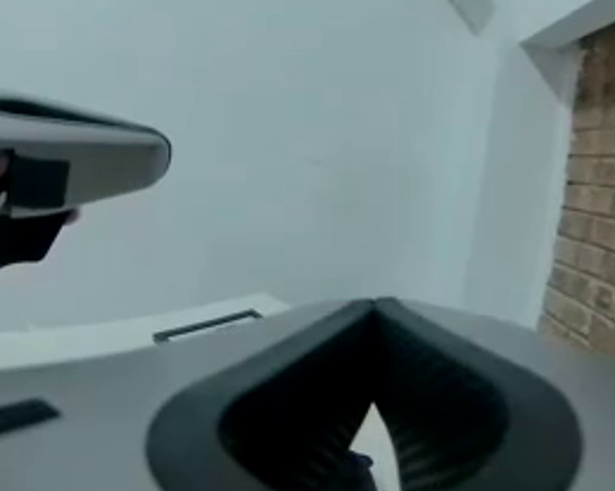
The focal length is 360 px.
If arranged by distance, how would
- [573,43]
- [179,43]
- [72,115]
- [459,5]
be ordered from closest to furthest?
[72,115] < [573,43] < [459,5] < [179,43]

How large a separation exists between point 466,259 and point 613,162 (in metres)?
0.361

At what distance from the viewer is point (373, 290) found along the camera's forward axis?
0.913 m

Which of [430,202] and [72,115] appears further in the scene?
[430,202]

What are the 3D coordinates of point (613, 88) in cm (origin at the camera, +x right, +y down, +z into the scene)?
(58.5, -26.0, 48.1)

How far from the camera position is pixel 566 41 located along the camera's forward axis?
0.530 m

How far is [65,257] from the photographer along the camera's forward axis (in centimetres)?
95.2

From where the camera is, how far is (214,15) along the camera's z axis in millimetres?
778

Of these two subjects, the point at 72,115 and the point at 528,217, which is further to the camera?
the point at 528,217

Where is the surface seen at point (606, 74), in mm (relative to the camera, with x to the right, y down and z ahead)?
(592, -299, 495)

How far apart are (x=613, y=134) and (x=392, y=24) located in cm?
57.9

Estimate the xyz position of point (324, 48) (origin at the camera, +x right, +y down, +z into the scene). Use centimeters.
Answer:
(2.9, -47.4, 77.9)

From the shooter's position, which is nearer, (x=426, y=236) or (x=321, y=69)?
(x=321, y=69)

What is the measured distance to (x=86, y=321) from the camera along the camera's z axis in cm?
99.0

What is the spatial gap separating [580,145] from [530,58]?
230 millimetres

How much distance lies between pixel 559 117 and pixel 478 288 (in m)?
0.429

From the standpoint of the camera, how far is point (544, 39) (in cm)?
54.6

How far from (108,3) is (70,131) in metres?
1.002

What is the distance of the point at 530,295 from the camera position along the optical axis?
2.437 ft

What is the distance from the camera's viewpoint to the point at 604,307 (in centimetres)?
53.1

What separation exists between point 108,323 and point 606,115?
97.7 centimetres

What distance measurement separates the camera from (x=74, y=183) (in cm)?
13.4

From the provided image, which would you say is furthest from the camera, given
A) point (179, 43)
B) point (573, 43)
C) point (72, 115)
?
point (179, 43)
